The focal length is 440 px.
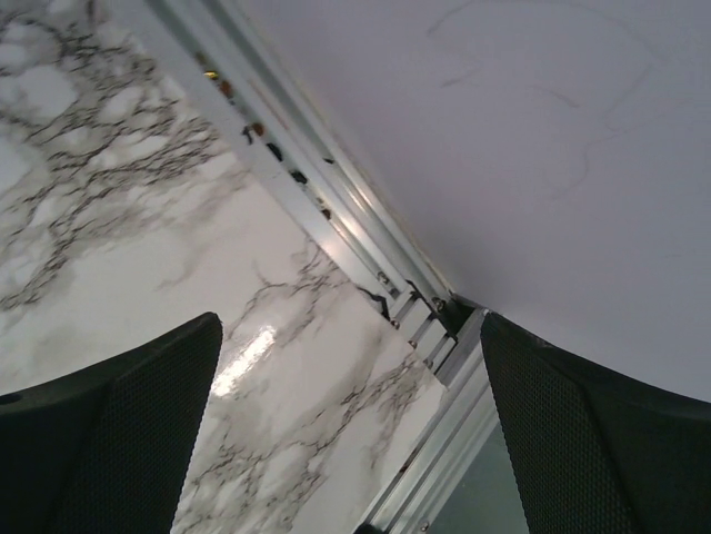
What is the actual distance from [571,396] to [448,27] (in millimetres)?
173

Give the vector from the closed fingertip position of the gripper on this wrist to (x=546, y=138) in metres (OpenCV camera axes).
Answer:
(0.097, -0.081, 0.062)

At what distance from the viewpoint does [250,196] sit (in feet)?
0.860

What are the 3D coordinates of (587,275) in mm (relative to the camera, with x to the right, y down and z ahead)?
(146, 4, 276)

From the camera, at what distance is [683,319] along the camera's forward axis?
25.1 centimetres

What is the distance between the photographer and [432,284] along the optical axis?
0.402m

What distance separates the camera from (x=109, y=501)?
8.3cm

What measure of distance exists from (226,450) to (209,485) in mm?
25

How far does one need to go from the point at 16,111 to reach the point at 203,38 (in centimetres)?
10.7

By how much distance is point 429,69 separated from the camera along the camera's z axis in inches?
8.81

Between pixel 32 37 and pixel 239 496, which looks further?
pixel 239 496

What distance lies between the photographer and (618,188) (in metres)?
0.206

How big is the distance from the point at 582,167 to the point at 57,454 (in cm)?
22.5

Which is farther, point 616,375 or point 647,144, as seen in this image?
point 647,144

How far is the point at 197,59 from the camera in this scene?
24.8 cm

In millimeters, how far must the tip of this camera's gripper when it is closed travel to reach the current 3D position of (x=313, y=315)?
153

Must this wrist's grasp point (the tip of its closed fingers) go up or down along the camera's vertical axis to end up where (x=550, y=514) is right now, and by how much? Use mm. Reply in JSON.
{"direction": "down", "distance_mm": 38}

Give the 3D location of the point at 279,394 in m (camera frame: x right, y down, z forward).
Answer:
(-0.053, 0.084, 0.295)

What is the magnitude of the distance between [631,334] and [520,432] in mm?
232

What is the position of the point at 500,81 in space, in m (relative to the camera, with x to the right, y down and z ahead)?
(0.066, -0.087, 0.202)

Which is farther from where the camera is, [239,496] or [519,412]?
[239,496]

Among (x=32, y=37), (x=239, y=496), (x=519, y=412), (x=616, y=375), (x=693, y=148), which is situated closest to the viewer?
(x=616, y=375)

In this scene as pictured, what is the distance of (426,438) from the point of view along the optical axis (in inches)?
15.29

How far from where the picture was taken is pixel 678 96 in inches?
6.14

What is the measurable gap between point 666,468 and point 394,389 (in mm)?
297

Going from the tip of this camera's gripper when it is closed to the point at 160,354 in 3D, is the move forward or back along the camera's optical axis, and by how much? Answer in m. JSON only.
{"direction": "back", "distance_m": 0.044}

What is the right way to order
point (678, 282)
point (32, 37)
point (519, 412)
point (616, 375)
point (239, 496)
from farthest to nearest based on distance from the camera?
1. point (239, 496)
2. point (678, 282)
3. point (32, 37)
4. point (519, 412)
5. point (616, 375)
